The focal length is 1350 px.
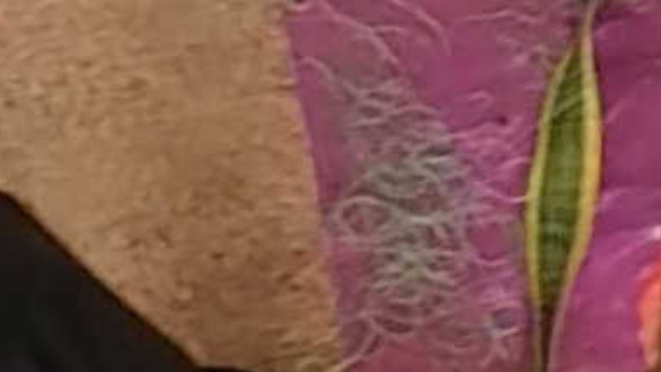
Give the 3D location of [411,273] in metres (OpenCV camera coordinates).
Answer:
(0.049, 0.052, 0.802)

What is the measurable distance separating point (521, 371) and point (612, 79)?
0.201 metres

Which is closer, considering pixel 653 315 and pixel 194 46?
pixel 653 315

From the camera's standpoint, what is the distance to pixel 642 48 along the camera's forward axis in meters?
0.863

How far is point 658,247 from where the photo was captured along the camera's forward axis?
81.2cm

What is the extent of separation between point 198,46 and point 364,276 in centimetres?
19.2

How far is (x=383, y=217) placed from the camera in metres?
0.814

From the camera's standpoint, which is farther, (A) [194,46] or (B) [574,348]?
(A) [194,46]

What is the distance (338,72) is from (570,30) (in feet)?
0.502

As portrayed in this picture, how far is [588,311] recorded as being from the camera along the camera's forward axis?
79.7 cm

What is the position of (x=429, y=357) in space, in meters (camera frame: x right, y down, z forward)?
(0.058, 0.100, 0.782)

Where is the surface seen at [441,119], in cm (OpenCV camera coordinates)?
(6.9, -4.1, 83.8)

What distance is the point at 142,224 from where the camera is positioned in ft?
2.678

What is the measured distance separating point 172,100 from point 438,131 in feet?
0.552

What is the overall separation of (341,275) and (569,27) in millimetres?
225

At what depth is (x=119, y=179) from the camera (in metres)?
0.828

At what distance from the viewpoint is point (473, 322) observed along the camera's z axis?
0.792 metres

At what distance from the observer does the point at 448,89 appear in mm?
848

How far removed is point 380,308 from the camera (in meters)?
0.793

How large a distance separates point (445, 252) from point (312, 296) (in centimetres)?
8.5
